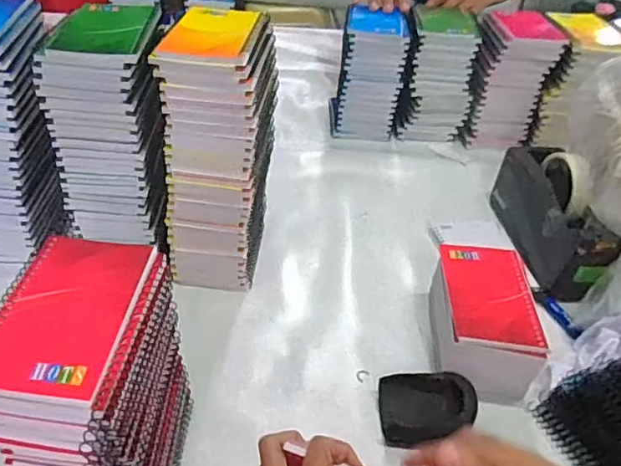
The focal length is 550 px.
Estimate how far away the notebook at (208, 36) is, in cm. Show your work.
Edges: (149, 57), (268, 19)
Actual span ~ 12.4 cm
Apparent span = sqrt((268 - 149)**2 + (57 - 19)**2) = 125 px
Distance = focal length * actual span / apparent span = 550 * 12.4 / 125 = 54.6 cm
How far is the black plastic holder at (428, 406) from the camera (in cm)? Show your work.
Edges: (378, 409), (478, 409)
Actual span ~ 9.3 cm
Apparent span = 478 - 378 = 100 px
Distance = focal length * actual span / apparent span = 550 * 9.3 / 100 = 51.1 cm
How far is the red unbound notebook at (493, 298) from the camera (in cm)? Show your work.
Edges: (494, 247), (494, 344)
Actual span ~ 9.5 cm
Apparent span = 344 - 247 = 97 px
Distance = focal length * actual span / apparent span = 550 * 9.5 / 97 = 53.9 cm
